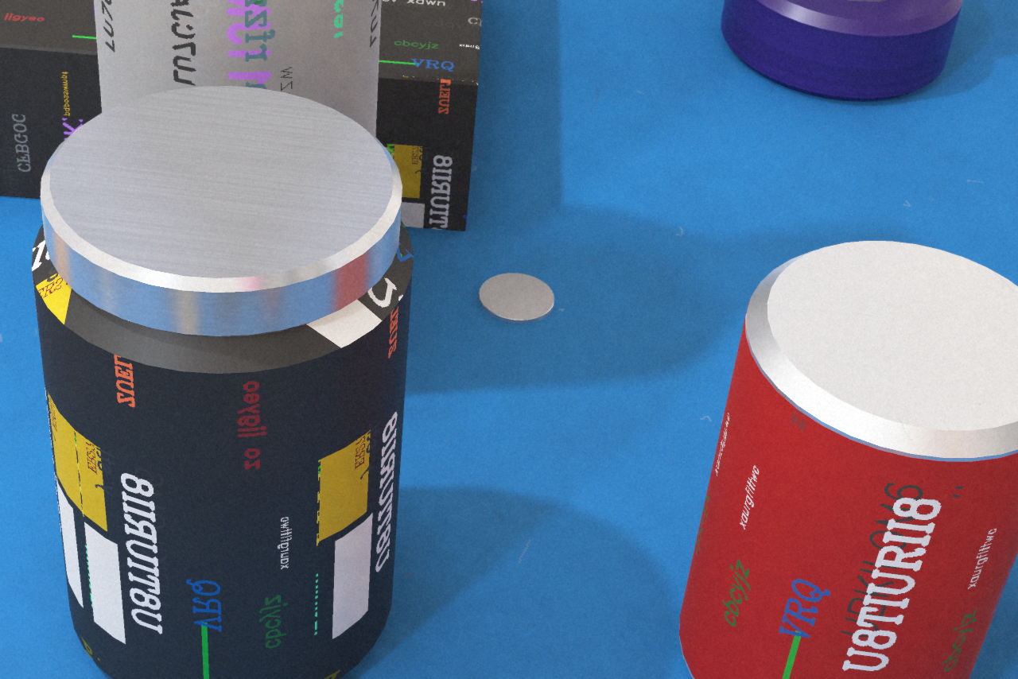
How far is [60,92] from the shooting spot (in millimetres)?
552

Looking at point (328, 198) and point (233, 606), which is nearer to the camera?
point (328, 198)

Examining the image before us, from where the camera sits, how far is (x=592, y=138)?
63.7cm

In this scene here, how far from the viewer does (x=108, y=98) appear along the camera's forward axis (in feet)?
1.525

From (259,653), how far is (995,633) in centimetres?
19.7

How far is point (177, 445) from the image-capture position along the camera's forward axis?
36.1 centimetres

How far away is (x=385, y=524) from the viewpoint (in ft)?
1.353

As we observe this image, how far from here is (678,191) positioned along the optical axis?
2.018ft

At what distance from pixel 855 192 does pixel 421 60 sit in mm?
171

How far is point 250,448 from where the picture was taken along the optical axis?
0.362 m

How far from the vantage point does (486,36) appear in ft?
2.257

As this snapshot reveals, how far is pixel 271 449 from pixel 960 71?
0.427 metres

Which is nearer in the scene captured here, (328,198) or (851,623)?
(328,198)

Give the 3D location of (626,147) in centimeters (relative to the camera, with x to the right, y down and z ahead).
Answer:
(4.3, -7.0, 63.4)

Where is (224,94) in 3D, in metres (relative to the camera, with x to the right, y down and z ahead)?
(-0.064, -0.055, 0.391)

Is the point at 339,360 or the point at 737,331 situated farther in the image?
the point at 737,331

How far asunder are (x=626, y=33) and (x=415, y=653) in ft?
1.099

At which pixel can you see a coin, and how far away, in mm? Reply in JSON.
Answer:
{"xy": [516, 298], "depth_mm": 556}
